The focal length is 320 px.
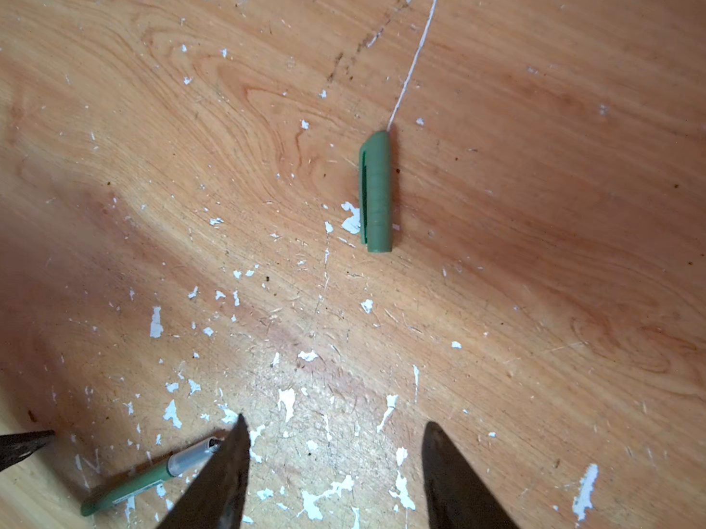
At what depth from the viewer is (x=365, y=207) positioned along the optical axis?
173 millimetres

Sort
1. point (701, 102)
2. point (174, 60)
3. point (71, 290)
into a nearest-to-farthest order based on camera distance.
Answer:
point (701, 102), point (174, 60), point (71, 290)

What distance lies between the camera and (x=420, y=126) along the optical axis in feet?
0.560

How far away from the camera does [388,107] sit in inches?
6.79

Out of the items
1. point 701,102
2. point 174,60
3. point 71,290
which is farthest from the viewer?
point 71,290

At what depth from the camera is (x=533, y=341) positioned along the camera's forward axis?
0.559ft

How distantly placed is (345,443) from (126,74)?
251 mm

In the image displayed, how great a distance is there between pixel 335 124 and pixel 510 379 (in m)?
0.157

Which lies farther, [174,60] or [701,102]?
[174,60]

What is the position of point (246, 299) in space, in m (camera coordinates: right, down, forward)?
(-0.065, 0.020, 0.192)

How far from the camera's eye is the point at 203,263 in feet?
0.640

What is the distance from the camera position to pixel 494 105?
0.165 m

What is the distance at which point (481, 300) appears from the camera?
173 millimetres

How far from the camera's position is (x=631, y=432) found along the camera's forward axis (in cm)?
16.7

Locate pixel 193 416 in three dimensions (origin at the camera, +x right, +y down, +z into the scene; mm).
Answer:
(-102, 91, 203)

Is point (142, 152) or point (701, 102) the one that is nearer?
point (701, 102)

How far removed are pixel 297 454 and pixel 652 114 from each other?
246 mm

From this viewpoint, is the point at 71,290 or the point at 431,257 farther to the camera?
the point at 71,290

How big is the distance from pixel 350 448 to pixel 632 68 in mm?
230

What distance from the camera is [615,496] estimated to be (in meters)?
0.170

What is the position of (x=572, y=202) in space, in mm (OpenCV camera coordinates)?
(107, -29, 163)

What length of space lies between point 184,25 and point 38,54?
0.111 metres

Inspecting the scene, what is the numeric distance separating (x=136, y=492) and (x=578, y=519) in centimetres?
25.9
